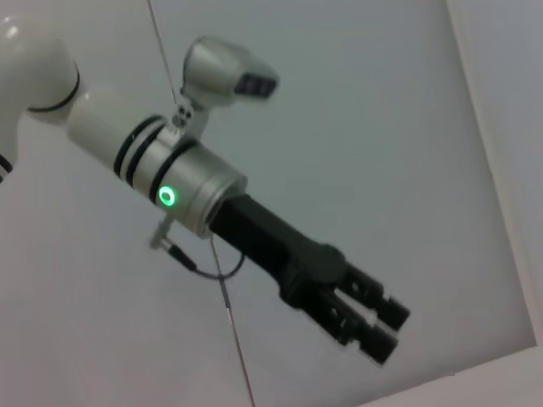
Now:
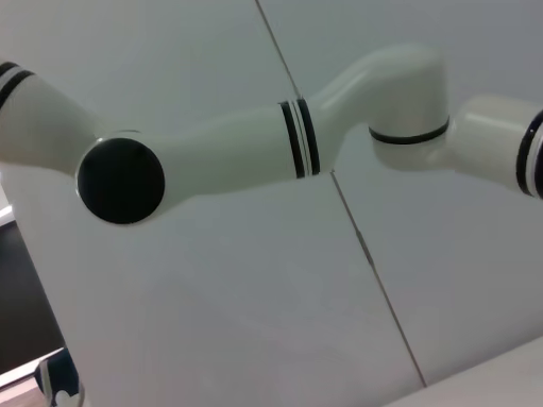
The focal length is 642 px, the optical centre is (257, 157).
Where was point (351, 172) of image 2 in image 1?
hidden
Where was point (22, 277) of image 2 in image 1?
out of view
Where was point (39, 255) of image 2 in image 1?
out of view
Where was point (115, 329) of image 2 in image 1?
out of view
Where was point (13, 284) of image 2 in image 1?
out of view
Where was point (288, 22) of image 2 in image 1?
[182, 50]
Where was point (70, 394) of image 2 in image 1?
out of view
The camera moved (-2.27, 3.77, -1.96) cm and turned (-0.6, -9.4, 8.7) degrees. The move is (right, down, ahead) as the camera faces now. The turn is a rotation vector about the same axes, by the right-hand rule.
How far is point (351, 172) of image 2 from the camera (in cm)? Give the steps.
Match in image 1: hidden, so can't triangulate
Depth by eye ≈ 85.7 cm
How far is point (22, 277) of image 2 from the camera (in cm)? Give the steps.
Match in image 1: out of view, so can't triangulate
Depth by eye ≈ 504.0 cm
